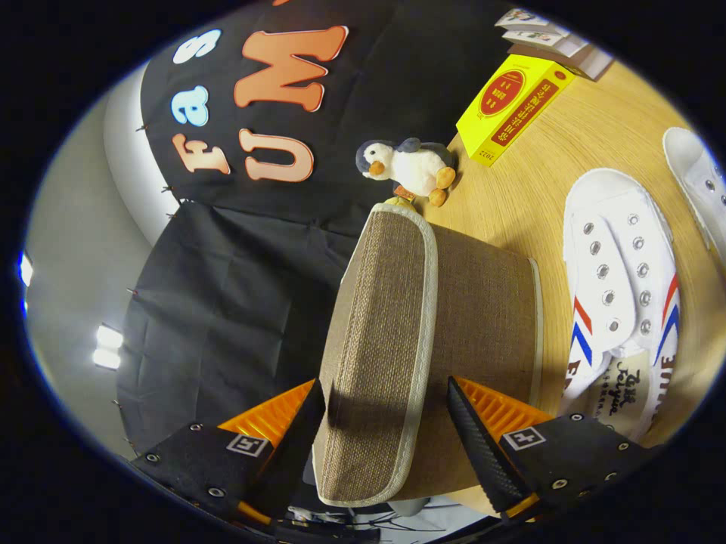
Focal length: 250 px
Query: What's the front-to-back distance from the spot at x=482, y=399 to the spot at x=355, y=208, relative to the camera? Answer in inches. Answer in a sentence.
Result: Taking the spot at x=482, y=399 as the reference, the spot at x=355, y=208 is farther away by 36.9 in.
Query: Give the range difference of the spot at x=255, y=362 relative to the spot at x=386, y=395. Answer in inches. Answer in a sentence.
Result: Behind the spot at x=386, y=395, at a greater camera distance, sits the spot at x=255, y=362, by 34.0 in.
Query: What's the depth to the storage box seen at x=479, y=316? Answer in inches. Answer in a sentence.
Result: The storage box seen at x=479, y=316 has a depth from the camera of 6.3 in.
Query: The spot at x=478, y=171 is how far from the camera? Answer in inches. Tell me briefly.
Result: The depth of the spot at x=478, y=171 is 14.7 in.
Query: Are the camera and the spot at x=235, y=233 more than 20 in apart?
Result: Yes
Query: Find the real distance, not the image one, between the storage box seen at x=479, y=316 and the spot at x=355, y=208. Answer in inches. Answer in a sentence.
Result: The straight-line distance between the storage box seen at x=479, y=316 and the spot at x=355, y=208 is 37.5 in.
